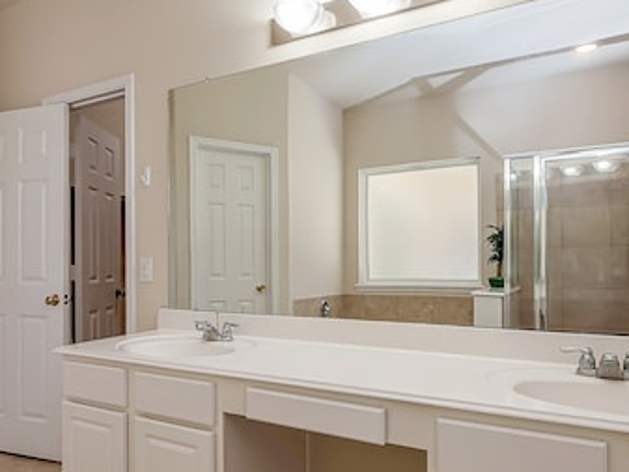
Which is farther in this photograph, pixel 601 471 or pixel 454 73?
pixel 454 73

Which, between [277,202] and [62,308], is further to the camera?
[62,308]

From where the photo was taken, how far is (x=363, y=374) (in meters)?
1.43

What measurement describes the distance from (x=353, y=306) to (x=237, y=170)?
79 centimetres

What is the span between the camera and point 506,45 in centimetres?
166

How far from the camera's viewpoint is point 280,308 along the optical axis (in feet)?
6.60

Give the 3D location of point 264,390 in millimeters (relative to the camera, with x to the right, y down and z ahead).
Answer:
(-145, 441, 1398)

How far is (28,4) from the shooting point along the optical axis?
2.94 metres

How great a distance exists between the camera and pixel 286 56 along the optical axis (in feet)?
6.79

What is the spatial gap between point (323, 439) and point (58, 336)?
1.65 meters

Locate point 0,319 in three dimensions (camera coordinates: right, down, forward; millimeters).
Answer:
(-1827, 493, 2832)

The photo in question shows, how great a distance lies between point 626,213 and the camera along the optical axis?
149 centimetres

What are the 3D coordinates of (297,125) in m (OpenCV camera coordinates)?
(-0.07, -0.43, 2.03)

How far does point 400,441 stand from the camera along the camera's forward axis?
1.21 metres

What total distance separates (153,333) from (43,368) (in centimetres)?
101

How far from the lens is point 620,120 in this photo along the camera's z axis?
1.49 metres

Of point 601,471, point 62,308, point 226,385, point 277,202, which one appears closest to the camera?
point 601,471

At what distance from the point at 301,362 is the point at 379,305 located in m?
0.39

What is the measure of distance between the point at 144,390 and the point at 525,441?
1.14 m

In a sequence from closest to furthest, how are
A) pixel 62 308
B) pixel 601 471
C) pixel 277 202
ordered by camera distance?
pixel 601 471
pixel 277 202
pixel 62 308

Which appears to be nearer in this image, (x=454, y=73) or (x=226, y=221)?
(x=454, y=73)

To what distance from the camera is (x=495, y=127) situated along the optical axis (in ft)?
5.48

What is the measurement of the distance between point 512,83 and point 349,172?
603mm
